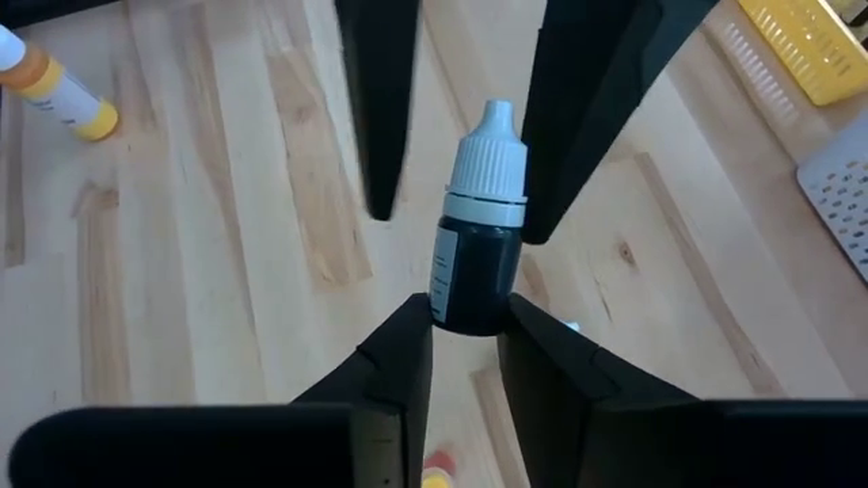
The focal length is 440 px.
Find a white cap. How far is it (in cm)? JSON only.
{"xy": [492, 151], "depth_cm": 8.6}
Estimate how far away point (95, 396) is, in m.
0.29
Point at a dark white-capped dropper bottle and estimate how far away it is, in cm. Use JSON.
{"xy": [478, 246], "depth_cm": 8.8}
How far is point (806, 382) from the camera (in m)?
0.27
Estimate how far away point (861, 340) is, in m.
0.27
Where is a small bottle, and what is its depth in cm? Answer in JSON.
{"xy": [34, 75], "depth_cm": 29.5}
